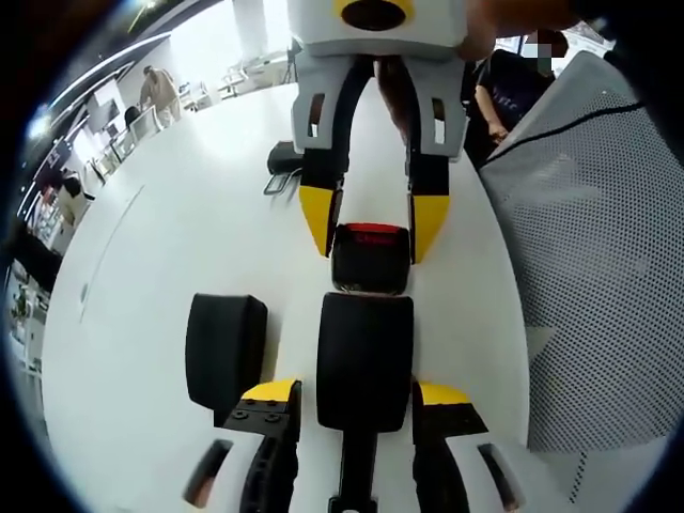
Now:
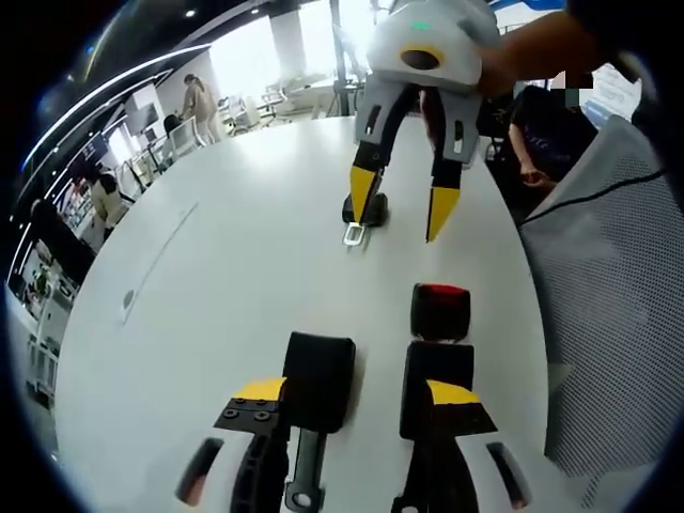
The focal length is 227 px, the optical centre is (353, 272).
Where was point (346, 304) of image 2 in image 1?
[265, 263]
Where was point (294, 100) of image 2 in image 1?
[256, 79]
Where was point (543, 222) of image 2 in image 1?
[505, 162]
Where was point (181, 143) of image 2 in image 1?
[142, 134]
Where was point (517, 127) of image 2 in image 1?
[485, 89]
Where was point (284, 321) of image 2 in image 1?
[203, 289]
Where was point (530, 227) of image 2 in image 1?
[491, 167]
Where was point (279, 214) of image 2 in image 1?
[211, 180]
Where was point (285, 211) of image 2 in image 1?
[217, 176]
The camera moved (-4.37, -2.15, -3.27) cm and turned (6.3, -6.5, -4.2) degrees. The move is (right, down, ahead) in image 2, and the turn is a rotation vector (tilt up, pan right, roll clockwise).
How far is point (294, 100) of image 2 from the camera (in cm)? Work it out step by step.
Match in image 1: (256, 79)
Lens distortion: too large to triangulate
Depth ≈ 237.4 cm
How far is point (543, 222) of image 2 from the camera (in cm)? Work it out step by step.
Match in image 1: (505, 162)
Lens distortion: too large to triangulate
Depth ≈ 19.8 cm
